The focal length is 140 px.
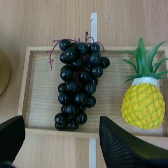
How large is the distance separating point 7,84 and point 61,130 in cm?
14.5

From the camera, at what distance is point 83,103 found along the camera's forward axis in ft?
0.67

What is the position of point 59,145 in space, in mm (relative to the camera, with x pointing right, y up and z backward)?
(-43, -110, -237)

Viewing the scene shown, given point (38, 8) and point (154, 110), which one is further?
point (38, 8)

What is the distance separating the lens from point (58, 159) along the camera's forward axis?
0.23 meters

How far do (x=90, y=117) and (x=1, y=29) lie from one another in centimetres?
27.7

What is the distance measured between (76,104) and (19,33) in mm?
215

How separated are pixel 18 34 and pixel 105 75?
212mm

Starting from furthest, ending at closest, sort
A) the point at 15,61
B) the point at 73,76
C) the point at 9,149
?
the point at 15,61, the point at 73,76, the point at 9,149

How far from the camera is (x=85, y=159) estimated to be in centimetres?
23.0

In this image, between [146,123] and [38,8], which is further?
[38,8]

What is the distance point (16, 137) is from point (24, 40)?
0.25 meters

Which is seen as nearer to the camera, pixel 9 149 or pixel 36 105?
pixel 9 149

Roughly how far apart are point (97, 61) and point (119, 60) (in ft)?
0.20

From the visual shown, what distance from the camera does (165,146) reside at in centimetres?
22.7

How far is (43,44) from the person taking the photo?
0.28 m

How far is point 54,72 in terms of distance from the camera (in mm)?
260

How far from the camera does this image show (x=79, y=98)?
0.20 metres

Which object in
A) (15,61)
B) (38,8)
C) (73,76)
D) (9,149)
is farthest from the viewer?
(38,8)

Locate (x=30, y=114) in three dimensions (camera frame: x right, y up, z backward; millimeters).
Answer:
(-98, -57, -244)

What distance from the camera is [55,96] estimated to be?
25.0cm

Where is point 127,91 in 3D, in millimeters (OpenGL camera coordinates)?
(66, -11, -206)

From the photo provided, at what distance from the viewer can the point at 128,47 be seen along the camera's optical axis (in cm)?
24.5
